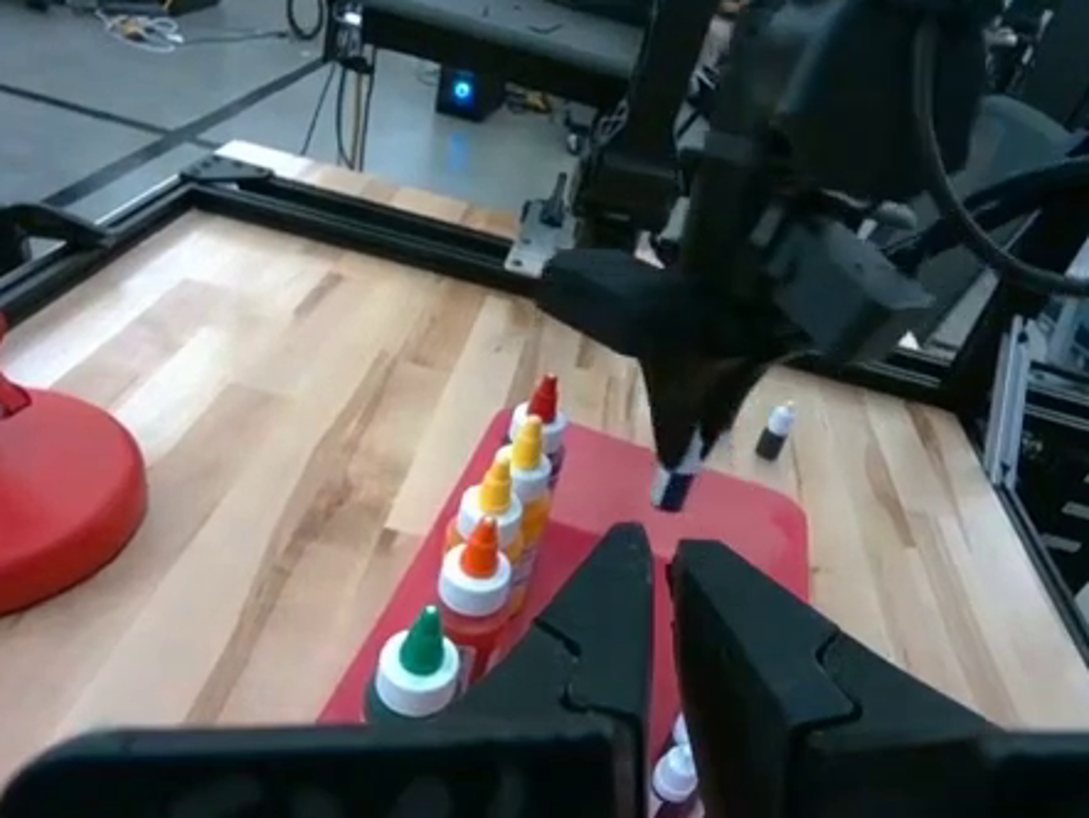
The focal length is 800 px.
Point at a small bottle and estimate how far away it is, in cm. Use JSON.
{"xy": [412, 688], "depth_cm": 26.4}
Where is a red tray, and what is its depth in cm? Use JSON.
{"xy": [599, 491], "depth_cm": 52.0}
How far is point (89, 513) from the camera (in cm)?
37.3
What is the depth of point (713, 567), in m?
0.091
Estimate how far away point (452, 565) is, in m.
0.314
